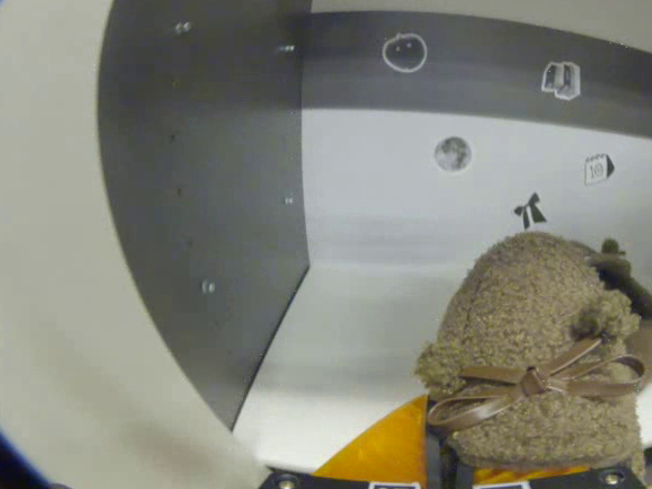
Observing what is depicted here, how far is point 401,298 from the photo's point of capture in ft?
1.250

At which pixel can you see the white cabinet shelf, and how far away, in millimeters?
[348,336], 336 millimeters

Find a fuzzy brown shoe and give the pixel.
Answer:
[533, 336]

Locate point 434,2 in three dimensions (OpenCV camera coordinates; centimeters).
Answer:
(8.6, -27.5, 26.6)

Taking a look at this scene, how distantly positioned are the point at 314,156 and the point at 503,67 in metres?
0.233

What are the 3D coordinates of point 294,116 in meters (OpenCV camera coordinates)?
(-0.040, -0.148, 0.351)

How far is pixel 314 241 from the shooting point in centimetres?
44.0

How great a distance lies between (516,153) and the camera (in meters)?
0.325

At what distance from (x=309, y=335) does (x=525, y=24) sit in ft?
1.384

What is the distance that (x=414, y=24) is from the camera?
28.5 cm

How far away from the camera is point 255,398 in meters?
0.277

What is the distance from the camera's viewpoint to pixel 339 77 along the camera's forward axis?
335 mm

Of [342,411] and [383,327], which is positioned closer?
[342,411]

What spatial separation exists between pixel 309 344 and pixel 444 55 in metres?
0.349

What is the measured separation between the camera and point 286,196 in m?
0.364

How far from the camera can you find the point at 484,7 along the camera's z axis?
0.252m

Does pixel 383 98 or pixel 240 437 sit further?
pixel 383 98

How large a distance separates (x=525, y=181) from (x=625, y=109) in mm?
160
